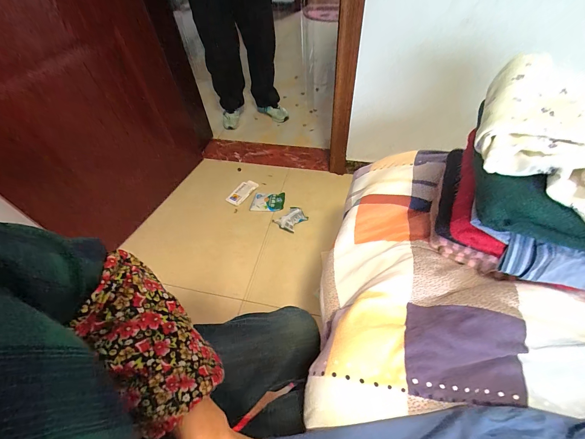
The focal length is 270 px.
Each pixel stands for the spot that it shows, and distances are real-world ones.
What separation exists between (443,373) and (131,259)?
0.432m

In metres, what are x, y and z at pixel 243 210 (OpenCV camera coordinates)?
(-0.236, -0.044, 1.282)

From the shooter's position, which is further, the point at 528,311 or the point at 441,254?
the point at 441,254

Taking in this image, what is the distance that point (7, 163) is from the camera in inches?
33.67

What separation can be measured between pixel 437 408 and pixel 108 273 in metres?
0.422

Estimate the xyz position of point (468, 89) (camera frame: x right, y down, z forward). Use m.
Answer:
(0.734, -0.544, 1.137)

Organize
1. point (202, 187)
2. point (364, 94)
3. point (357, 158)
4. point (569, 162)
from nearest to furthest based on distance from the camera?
1. point (569, 162)
2. point (364, 94)
3. point (357, 158)
4. point (202, 187)

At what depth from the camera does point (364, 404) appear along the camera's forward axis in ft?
1.112

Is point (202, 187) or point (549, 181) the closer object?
point (549, 181)

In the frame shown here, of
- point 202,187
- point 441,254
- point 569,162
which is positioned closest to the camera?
point 569,162

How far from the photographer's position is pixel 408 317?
17.06 inches

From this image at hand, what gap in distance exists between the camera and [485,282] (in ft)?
1.498

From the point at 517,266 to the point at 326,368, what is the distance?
32.8cm

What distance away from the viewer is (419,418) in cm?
33.9

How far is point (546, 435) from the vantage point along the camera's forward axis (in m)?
0.327

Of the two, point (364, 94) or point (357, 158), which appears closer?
point (364, 94)

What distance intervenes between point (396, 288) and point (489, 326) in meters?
0.132

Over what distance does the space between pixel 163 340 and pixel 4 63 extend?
0.958 metres

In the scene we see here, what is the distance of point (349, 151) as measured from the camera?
4.443 ft

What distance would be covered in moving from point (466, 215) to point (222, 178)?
1296 mm

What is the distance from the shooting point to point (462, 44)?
1070 millimetres

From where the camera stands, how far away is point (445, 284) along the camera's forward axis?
0.452m

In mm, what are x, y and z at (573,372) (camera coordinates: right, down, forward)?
(385, 210, 373)
